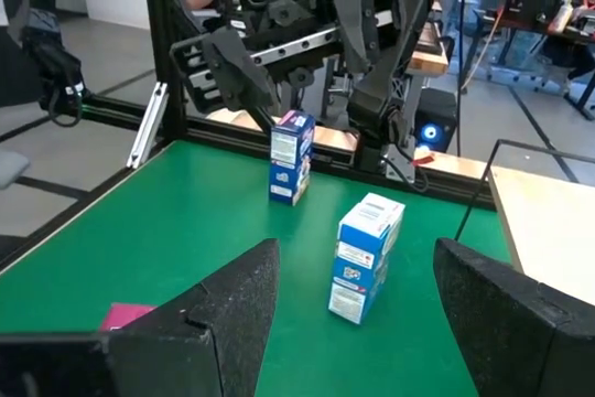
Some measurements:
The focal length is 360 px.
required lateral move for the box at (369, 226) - Right
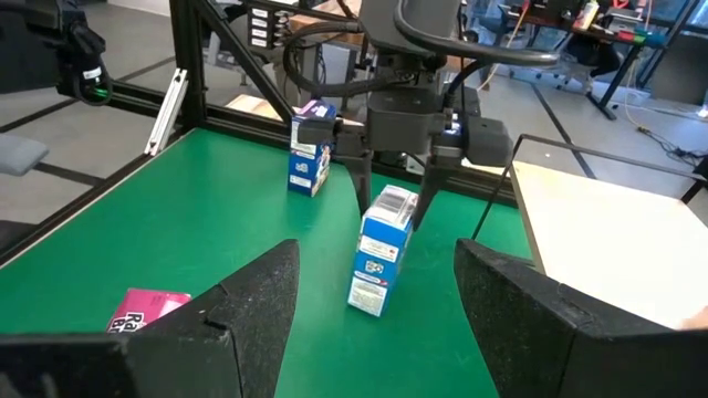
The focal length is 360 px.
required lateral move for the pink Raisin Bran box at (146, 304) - Left
